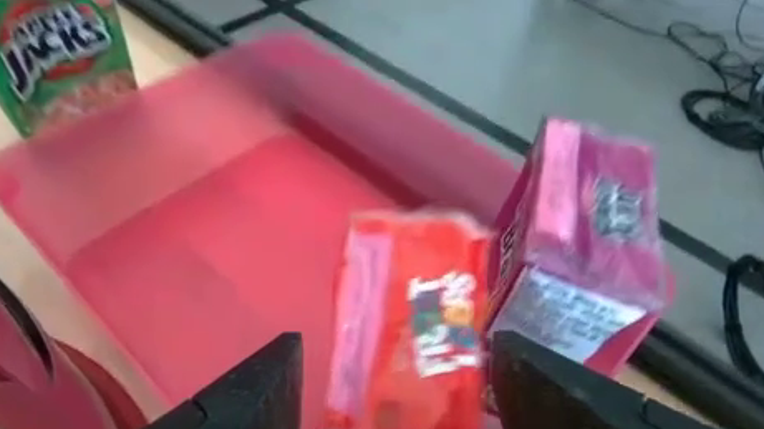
Question for the scene: gripper goes 100 millimetres ahead in its facing direction — is the purple carton at (577, 244) still beyond it?
=> No
you need to point at the red carton at (403, 373) - up or down in your camera picture?
=> Down
What's the left-right and up-down distance between where the gripper is pointing and the purple carton at (577, 244)? (Unit: millimetres)
=> Right 55 millimetres / up 8 millimetres
